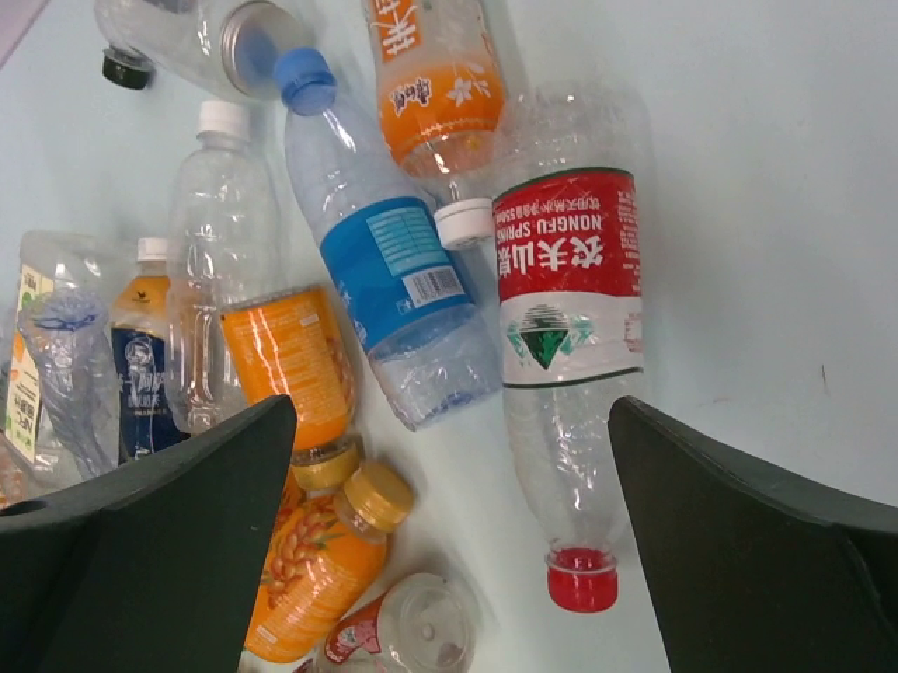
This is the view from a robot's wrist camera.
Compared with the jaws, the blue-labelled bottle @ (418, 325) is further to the left in the image.
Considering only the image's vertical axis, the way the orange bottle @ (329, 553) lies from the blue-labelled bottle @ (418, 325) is down.
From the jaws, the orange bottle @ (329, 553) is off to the left as seen in the photo.
